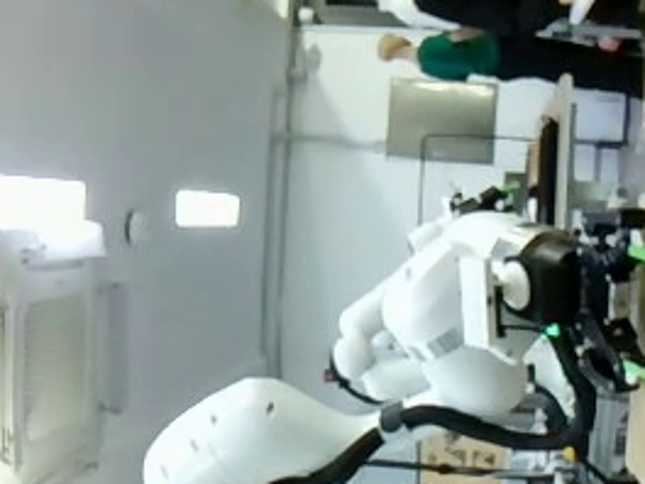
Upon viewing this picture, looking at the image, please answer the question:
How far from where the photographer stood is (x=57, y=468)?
116.25 inches

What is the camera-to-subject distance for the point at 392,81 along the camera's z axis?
17.464ft

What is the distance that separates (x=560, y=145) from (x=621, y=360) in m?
1.66

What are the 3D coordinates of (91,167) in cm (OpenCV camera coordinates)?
(-85.3, -28.1, 322.1)

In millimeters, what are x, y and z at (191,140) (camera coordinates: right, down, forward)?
(-634, -493, 4274)

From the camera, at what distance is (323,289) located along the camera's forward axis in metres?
5.39

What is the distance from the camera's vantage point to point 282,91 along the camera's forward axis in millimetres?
5417

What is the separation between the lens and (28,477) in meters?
2.76

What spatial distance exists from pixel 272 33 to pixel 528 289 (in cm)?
487.5

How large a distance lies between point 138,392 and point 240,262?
153.5 cm

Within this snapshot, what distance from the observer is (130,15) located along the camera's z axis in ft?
11.57

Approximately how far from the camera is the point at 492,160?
522.5cm

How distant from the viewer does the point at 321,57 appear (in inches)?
212.14

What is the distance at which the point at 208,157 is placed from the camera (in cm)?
452.8

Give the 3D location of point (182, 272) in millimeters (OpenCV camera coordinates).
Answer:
(-665, 140, 4180)

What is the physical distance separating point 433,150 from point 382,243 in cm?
63.5

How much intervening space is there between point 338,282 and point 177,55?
6.209 ft

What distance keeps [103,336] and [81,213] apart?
49.9cm
